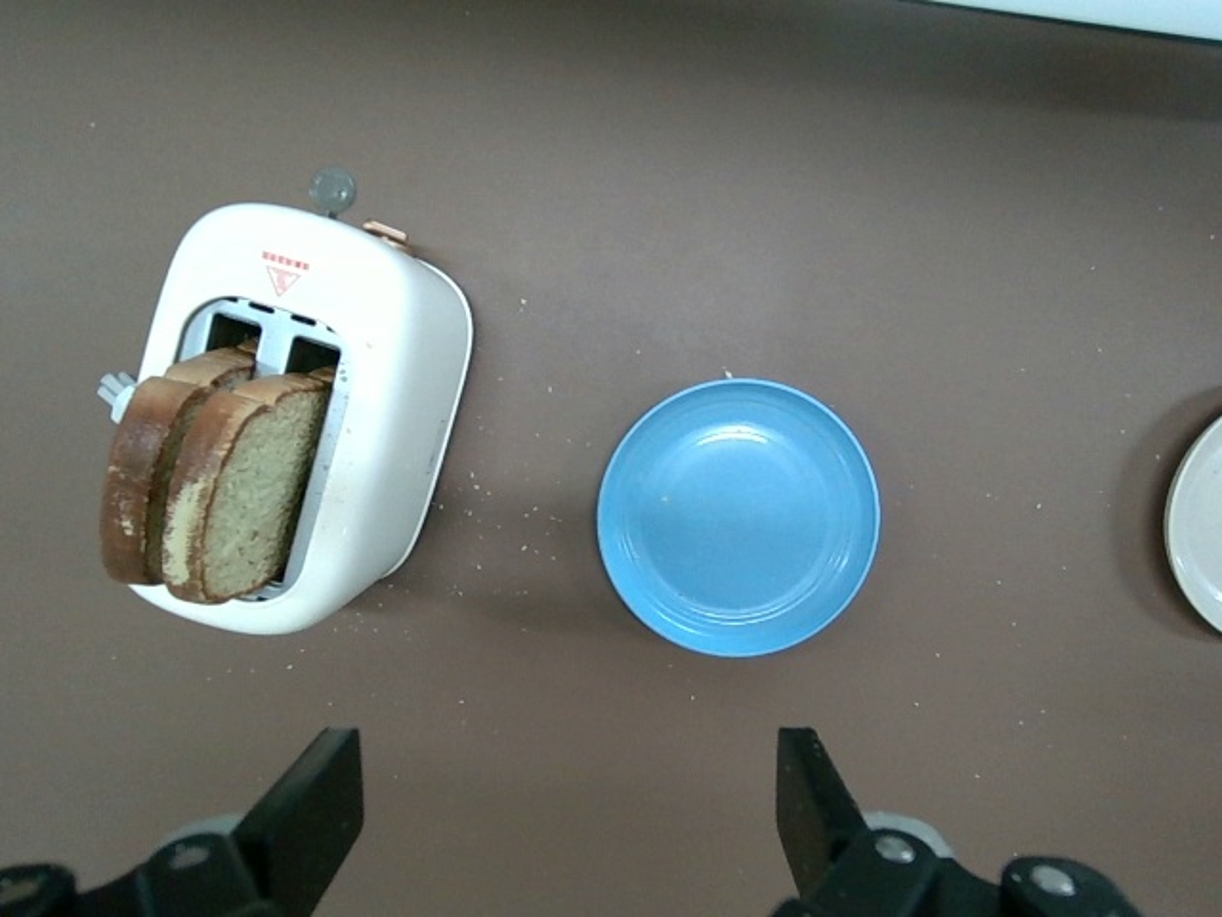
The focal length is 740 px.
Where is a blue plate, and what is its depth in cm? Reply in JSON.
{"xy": [739, 514], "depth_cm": 53.6}
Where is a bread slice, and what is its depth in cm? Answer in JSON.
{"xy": [239, 478], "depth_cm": 32.3}
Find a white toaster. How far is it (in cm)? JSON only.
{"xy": [329, 291], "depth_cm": 36.5}
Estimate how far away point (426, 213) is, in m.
0.516
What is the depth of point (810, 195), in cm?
51.9
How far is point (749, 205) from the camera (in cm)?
51.9
